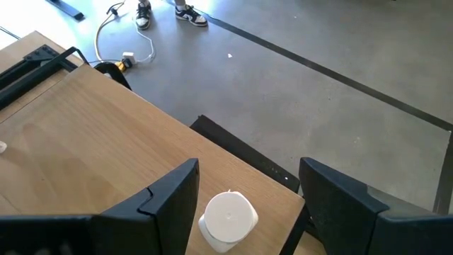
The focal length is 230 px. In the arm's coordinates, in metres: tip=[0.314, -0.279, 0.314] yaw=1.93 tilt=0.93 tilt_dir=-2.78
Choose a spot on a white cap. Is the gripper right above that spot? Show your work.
White cap: at (228, 212)
Spot straight below the gripper: (245, 211)
Offset right in the image ≈ -0.013 m
Offset up in the image ≈ -0.001 m
Image right, in the arm's axes = (cos(yaw), sin(yaw)) = (cos(1.93), sin(1.93)) = (-0.352, 0.936)
Image up, in the arm's axes = (-sin(yaw), cos(yaw)) = (-0.936, -0.352)
Move = offset right * image right + offset up * image up = -0.013 * (-0.352, 0.936) + (-0.001) * (-0.936, -0.352) = (0.006, -0.012) m
New position = tip + move = (0.314, -0.279) + (0.006, -0.012) = (0.320, -0.291) m
Length of the move = sqrt(0.006^2 + (-0.012)^2) = 0.013 m
Lined up (within 0.02 m)? 0.013 < 0.02, so yes
